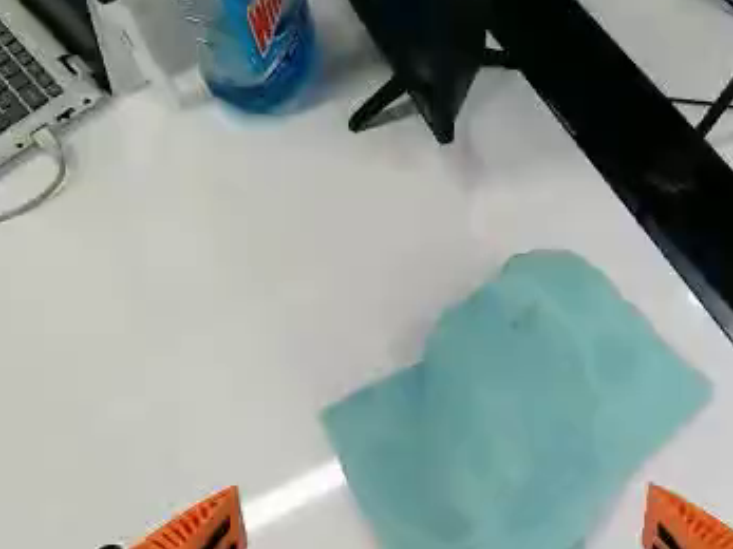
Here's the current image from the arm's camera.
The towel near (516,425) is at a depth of 11.6 in.
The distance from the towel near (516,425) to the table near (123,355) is 10.9 in.
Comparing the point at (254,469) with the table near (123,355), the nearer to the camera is the point at (254,469).
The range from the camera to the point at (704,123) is 15.1 in.
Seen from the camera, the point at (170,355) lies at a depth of 14.6 in.
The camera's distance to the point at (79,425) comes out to 13.9 in.
